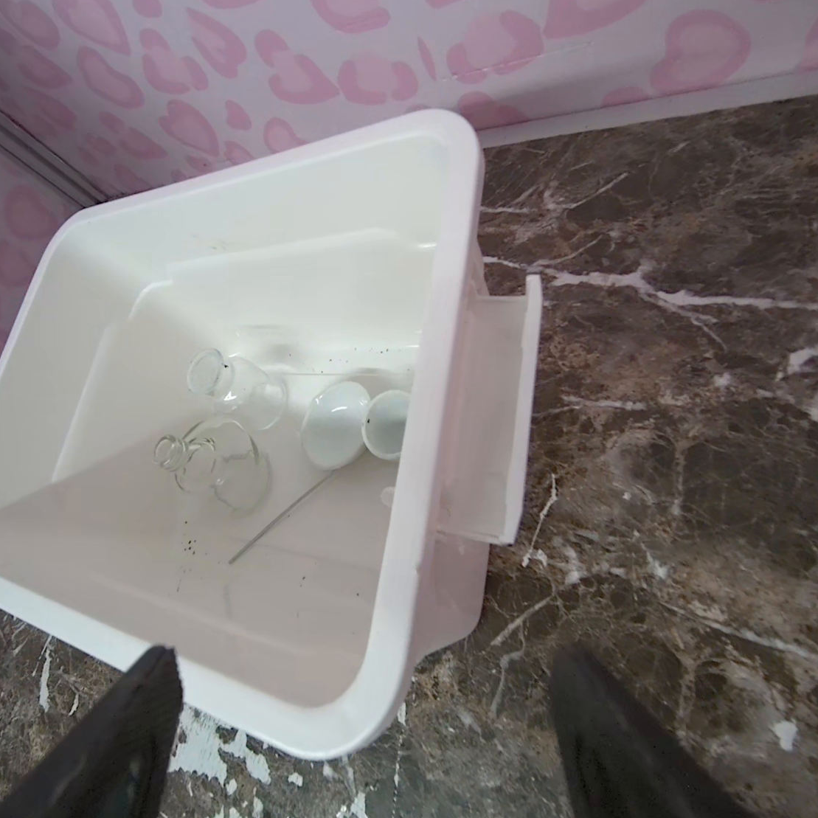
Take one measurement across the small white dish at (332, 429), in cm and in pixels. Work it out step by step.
Physical size ≈ 6.3 cm
Edges: (328, 469), (340, 382)
Size in the image = √((340 - 328)² + (469 - 382)²) = 88 px
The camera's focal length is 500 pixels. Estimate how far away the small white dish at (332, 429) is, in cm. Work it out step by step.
Distance = focal length · physical size / size in the image = 500 · 6.3 / 88 = 35.8 cm
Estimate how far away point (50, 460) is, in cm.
33.6
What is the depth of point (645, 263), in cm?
32.3
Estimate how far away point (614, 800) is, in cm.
7.3
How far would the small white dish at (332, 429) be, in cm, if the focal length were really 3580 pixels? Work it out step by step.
Distance = focal length · physical size / size in the image = 3580 · 6.3 / 88 = 256.3 cm
